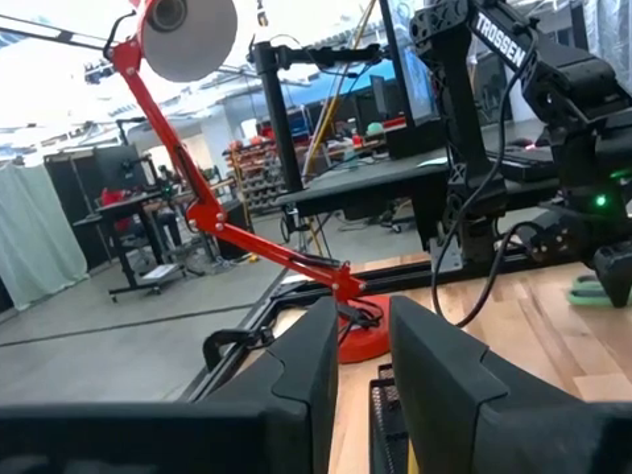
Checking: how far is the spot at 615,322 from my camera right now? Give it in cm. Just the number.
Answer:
46.4
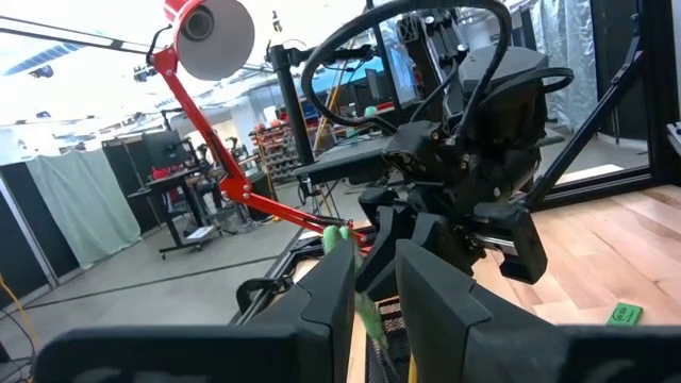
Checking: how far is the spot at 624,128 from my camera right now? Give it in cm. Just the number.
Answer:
312.8
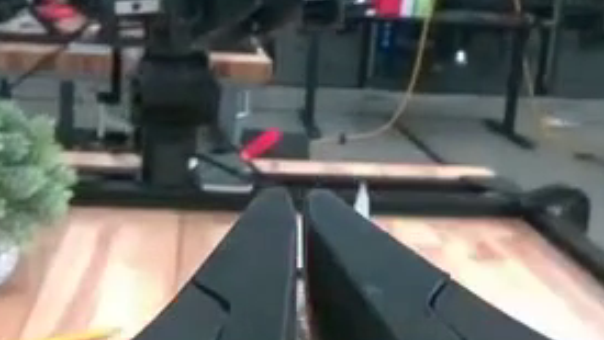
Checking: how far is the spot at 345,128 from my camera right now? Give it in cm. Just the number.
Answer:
445.5
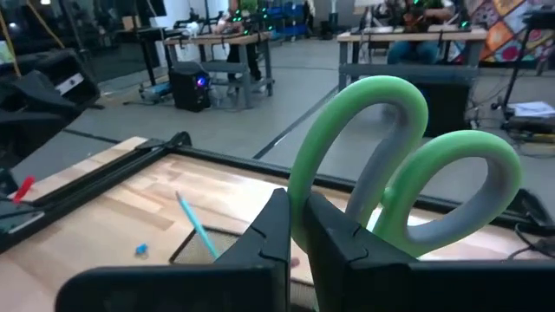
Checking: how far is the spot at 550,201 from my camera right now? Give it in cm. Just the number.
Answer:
170.5
